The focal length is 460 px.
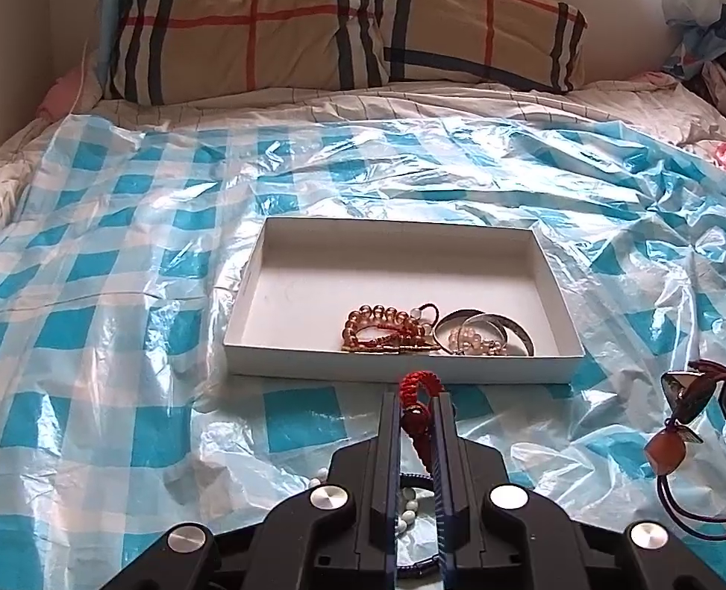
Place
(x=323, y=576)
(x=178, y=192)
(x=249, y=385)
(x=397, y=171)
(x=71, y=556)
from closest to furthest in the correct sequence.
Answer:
(x=323, y=576), (x=71, y=556), (x=249, y=385), (x=178, y=192), (x=397, y=171)

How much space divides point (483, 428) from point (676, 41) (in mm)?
1585

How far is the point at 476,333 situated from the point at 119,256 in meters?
0.393

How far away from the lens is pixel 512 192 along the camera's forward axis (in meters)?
0.592

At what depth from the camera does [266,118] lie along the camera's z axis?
2.797 feet

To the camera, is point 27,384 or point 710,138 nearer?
point 27,384

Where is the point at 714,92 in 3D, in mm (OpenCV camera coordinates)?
(1084, -646, 1023)

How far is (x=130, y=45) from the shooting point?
0.817 metres

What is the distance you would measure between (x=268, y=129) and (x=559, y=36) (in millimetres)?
820

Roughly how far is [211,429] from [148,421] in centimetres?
5.7

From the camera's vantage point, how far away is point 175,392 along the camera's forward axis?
344 millimetres

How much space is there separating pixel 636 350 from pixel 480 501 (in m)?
0.358

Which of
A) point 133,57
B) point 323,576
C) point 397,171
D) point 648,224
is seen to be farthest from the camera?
point 133,57

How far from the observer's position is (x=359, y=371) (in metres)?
0.354

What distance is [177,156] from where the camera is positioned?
0.716 meters

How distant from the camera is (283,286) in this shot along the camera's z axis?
1.468 feet

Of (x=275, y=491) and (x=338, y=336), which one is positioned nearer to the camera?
(x=275, y=491)

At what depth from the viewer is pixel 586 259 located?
44.8cm

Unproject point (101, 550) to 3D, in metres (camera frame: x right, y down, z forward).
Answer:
(-0.169, 0.158, 0.222)

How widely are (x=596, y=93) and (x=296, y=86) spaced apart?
2.619 feet

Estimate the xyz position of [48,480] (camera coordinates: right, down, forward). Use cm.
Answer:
(-22.3, 12.7, 24.6)

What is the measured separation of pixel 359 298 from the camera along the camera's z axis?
1.438ft

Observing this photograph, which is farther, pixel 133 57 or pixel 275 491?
pixel 133 57
